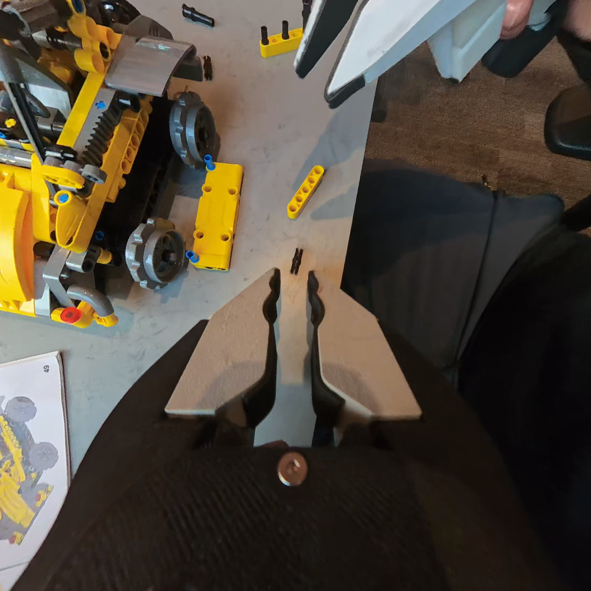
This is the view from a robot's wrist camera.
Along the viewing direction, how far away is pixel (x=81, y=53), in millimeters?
I'd estimate 111 mm.
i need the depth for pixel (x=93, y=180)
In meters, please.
Roughly 0.104 m.
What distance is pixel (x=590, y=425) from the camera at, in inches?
Estimated at 5.8 in.
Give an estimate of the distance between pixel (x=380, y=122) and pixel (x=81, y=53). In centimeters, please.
The distance is about 112.1 cm.
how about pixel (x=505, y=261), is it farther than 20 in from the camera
no
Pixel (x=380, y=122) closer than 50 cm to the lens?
no
